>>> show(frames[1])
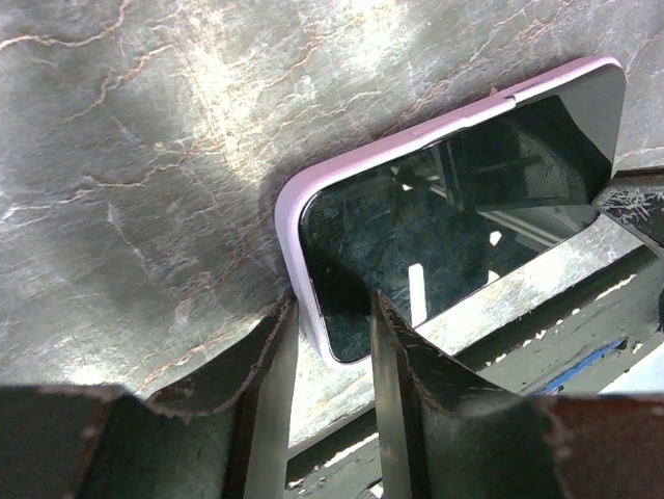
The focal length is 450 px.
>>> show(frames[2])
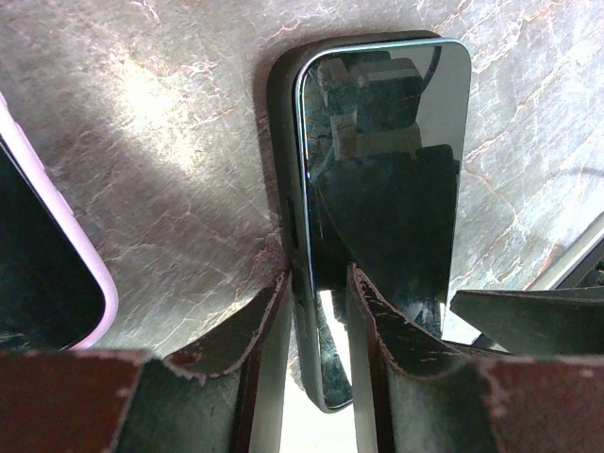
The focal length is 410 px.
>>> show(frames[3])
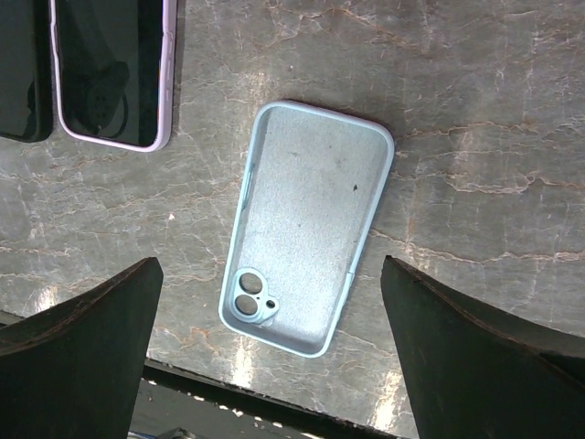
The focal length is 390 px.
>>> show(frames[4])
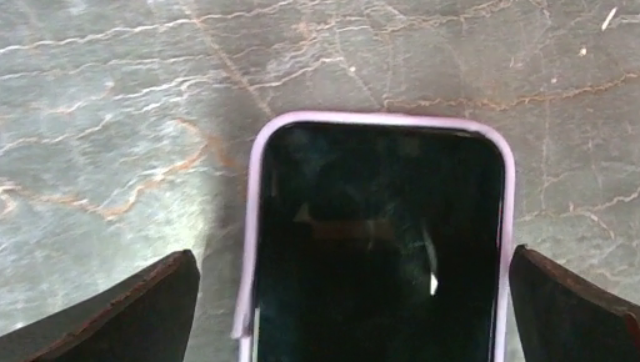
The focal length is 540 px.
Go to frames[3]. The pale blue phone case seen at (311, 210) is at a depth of 233 mm.
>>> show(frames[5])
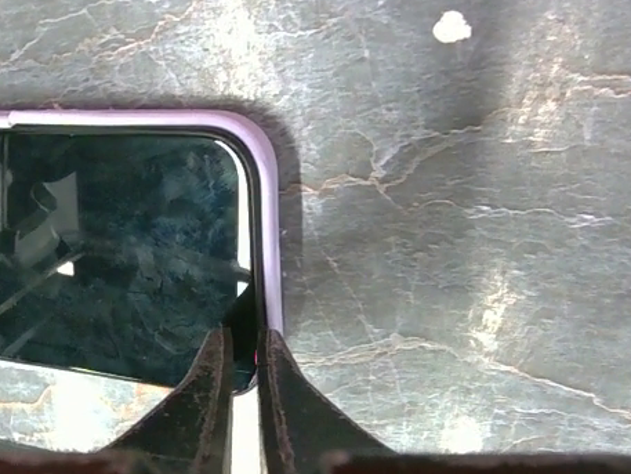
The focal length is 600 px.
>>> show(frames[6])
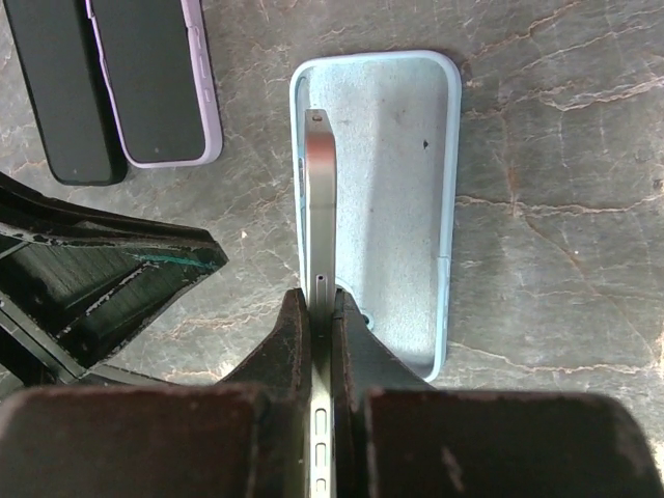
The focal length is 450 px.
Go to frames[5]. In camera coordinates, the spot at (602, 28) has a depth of 124 mm.
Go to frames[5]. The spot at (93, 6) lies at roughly 140 mm from the camera.
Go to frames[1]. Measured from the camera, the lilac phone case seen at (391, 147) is 134 mm away.
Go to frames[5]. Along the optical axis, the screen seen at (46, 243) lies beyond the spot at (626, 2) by 38 mm.
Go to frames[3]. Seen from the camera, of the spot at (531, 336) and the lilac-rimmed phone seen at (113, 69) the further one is the lilac-rimmed phone seen at (113, 69).
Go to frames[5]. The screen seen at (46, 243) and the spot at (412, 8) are 111 mm apart.
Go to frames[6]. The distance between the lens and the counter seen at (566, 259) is 178 mm.
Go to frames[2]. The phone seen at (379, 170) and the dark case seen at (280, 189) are 37 mm apart.
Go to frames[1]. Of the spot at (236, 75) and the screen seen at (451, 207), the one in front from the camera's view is the spot at (236, 75).
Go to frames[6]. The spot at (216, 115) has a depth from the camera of 241 mm.
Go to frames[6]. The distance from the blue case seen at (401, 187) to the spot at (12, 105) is 327 mm.
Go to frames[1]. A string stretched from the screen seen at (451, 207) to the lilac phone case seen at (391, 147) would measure 34 mm.
